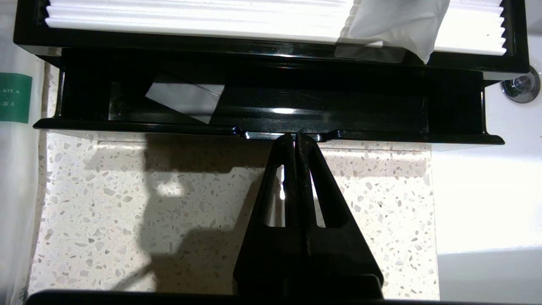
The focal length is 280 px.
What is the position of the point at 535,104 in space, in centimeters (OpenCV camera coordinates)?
(35.4, -6.6, 36.1)

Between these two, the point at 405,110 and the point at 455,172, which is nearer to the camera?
the point at 405,110

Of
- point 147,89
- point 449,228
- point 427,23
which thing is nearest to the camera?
point 427,23

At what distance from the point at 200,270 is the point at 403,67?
0.511 feet

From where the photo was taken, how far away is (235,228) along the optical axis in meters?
0.171

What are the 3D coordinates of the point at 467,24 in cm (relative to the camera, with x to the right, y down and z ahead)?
(8.9, -5.8, 12.2)

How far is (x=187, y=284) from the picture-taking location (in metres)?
0.165

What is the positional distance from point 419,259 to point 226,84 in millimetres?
168

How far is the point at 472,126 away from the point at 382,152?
0.055 meters

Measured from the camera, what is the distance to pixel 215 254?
169 millimetres

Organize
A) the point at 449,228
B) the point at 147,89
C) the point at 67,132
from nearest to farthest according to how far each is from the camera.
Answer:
the point at 67,132, the point at 147,89, the point at 449,228

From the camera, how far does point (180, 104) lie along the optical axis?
16.0 cm

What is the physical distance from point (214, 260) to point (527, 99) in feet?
1.463

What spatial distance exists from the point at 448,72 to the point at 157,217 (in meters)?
0.174

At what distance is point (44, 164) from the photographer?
0.539ft

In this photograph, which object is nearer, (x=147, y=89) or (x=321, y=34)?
(x=321, y=34)

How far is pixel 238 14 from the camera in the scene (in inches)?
4.46

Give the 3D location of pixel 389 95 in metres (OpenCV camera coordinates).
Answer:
(0.075, -0.037, 0.171)

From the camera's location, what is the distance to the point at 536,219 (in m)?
0.335

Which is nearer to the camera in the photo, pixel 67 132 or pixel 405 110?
pixel 67 132

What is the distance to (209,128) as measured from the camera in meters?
0.119

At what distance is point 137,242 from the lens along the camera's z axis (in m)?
0.165

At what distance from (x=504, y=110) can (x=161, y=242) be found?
43.5 cm
